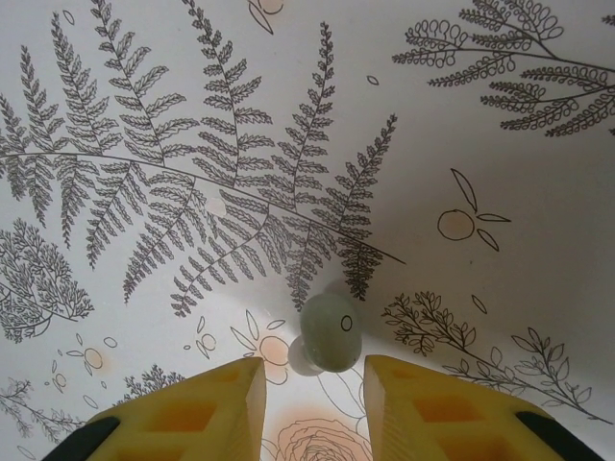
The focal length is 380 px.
More than 1.5 inches wide: is that true of the small pale blob near column 330, row 322? no
